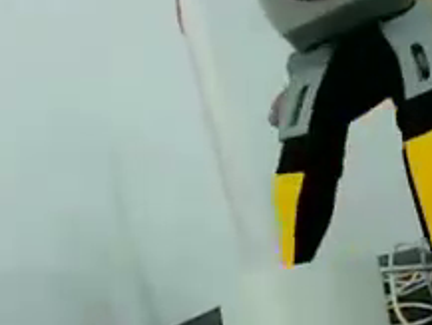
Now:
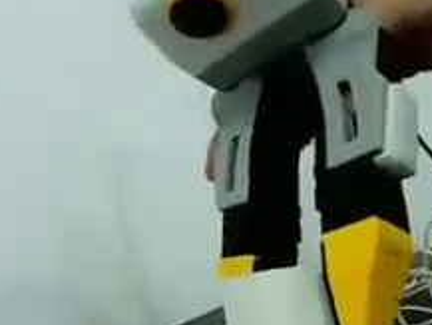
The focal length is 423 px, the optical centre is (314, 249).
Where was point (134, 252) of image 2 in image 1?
[139, 250]
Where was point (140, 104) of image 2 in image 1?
[142, 103]
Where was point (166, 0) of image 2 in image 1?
moved
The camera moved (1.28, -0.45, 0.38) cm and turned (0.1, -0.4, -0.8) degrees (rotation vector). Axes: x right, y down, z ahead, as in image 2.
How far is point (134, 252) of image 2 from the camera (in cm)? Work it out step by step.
Same point in image 1: (139, 250)
Lens distortion: too large to triangulate
Estimated depth ≈ 64.9 cm
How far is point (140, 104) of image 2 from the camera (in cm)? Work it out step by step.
Same point in image 1: (142, 103)
Lens distortion: too large to triangulate
Estimated depth ≈ 69.9 cm
